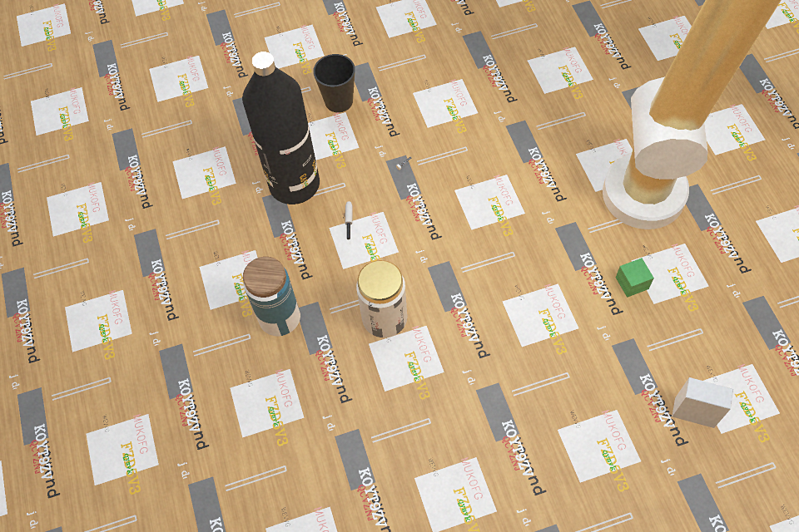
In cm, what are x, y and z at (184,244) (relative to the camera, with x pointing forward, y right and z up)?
(148.1, -35.5, 3.5)

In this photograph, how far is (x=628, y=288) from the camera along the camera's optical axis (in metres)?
1.39

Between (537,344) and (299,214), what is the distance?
17.68 inches

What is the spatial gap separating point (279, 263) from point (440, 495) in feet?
1.32

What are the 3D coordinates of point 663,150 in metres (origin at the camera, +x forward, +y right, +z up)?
(1.285, 0.378, 0.166)

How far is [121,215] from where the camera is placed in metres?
1.51

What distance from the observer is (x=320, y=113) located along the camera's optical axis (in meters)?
1.60

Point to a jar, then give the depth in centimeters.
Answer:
[382,298], 127.3 centimeters

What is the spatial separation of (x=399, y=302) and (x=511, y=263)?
0.23 metres

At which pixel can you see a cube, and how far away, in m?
(634,277), 1.379 m

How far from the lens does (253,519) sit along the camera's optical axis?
4.151ft

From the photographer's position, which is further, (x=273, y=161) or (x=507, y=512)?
(x=273, y=161)

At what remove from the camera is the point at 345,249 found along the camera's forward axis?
4.808ft

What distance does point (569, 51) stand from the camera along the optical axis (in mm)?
1645

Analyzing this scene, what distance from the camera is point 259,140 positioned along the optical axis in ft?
4.48

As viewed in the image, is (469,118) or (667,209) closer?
(667,209)

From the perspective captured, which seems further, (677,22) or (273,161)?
(677,22)

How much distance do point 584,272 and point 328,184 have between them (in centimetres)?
45.2

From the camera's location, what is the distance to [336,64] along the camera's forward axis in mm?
1567
